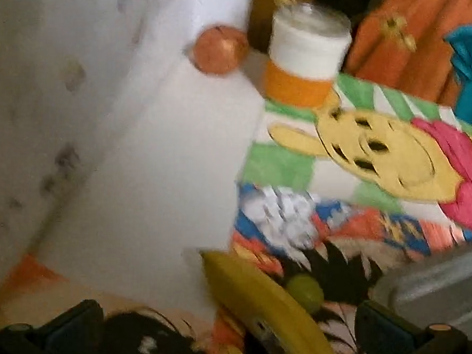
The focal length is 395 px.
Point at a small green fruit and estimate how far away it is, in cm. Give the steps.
Position in the image: (305, 290)
Edge pixels: (292, 277), (322, 306)
Size in the image = √((322 - 292)² + (306 - 277)²) = 42 px
Actual size ≈ 2.7 cm
Distance = focal length · actual size / size in the image = 395 · 2.7 / 42 = 25.4 cm
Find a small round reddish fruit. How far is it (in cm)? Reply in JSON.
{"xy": [220, 49], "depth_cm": 41.7}
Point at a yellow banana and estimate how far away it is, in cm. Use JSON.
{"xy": [279, 330], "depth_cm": 20.1}
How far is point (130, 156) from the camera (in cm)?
32.2
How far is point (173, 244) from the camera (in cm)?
26.8
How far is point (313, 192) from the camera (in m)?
0.330
